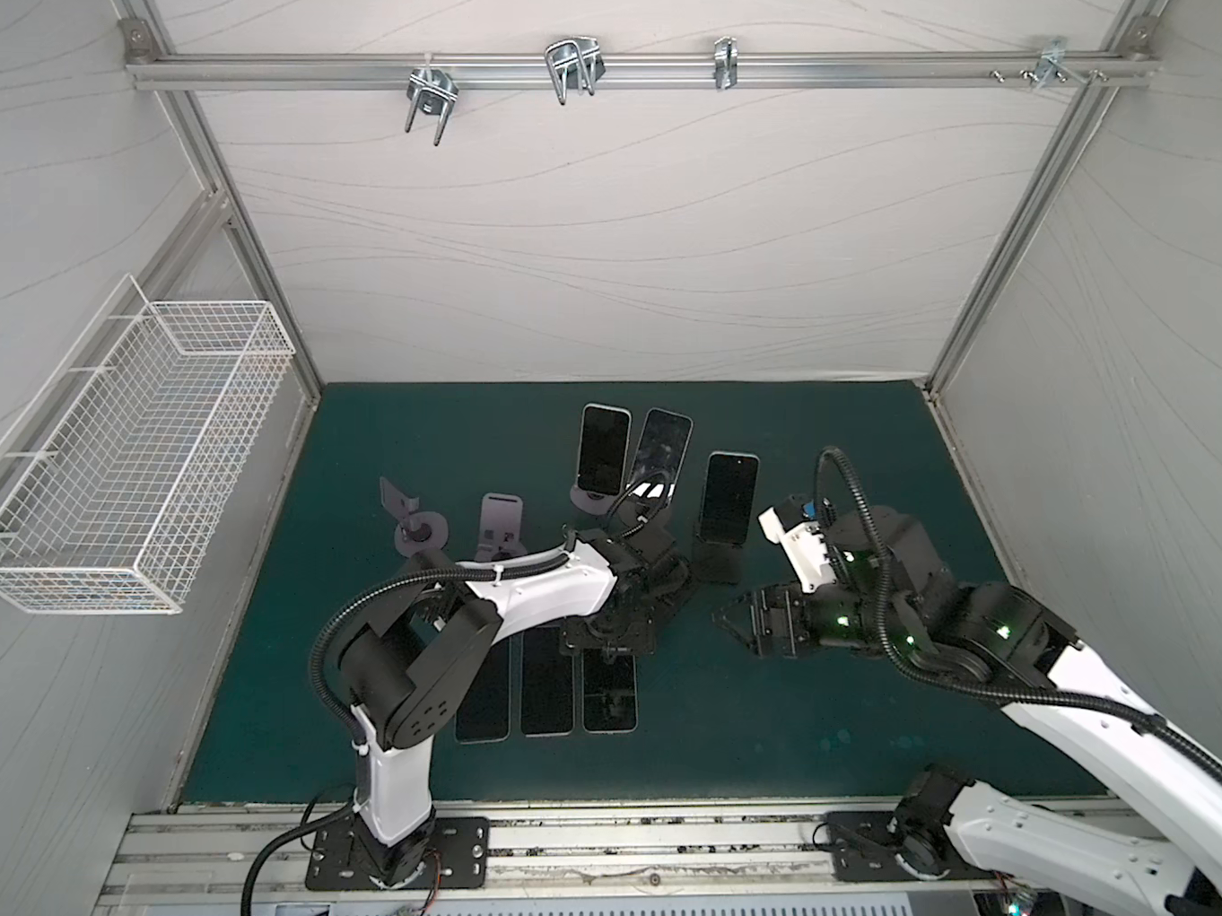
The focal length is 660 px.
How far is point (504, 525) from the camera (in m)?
0.948
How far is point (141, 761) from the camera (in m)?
0.793
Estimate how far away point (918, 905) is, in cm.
72.6
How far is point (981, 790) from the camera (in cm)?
64.6
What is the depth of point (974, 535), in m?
1.050
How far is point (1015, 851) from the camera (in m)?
0.585
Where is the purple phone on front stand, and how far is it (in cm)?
(546, 677), 87.0 cm
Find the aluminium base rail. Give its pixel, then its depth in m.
(538, 848), 0.765 m
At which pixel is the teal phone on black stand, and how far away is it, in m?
(732, 483), 0.922 m
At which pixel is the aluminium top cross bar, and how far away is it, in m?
(143, 69), 0.782 m
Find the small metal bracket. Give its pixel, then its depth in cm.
(726, 67), 80.3 cm
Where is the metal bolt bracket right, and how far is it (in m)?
(1051, 61), 0.782 m
